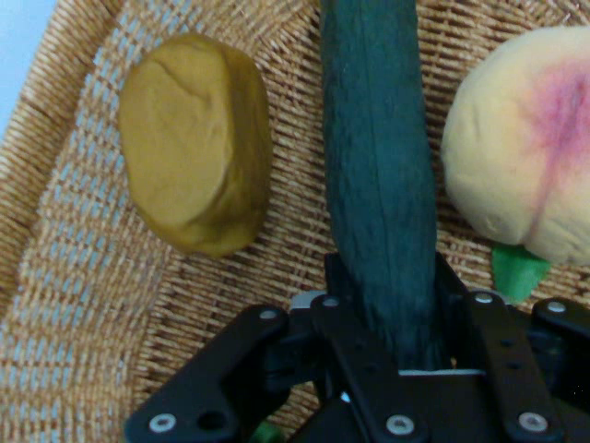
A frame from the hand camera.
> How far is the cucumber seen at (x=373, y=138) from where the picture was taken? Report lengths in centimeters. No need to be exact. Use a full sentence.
The cucumber seen at (x=373, y=138) is at a depth of 17cm.
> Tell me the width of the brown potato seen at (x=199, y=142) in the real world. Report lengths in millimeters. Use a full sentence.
The span of the brown potato seen at (x=199, y=142) from edge to edge is 60mm.
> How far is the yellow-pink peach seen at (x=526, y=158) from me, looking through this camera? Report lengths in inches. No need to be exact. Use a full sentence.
The z-distance from the camera to the yellow-pink peach seen at (x=526, y=158) is 6in.
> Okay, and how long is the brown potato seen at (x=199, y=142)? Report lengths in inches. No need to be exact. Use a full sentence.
The longest visible dimension of the brown potato seen at (x=199, y=142) is 3in.
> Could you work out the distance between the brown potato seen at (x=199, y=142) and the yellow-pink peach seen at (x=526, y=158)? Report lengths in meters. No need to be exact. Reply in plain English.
Straight-line distance, the brown potato seen at (x=199, y=142) to the yellow-pink peach seen at (x=526, y=158): 0.11m.
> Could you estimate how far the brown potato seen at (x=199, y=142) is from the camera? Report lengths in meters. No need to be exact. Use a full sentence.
Seen from the camera, the brown potato seen at (x=199, y=142) lies at a depth of 0.20m.
